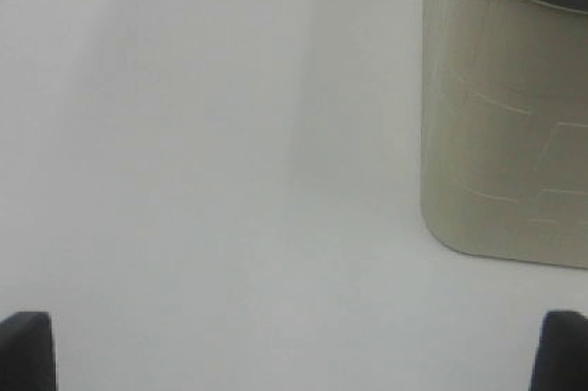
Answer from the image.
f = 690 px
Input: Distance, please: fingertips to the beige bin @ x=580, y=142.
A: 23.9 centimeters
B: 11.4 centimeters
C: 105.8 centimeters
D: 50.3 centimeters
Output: A
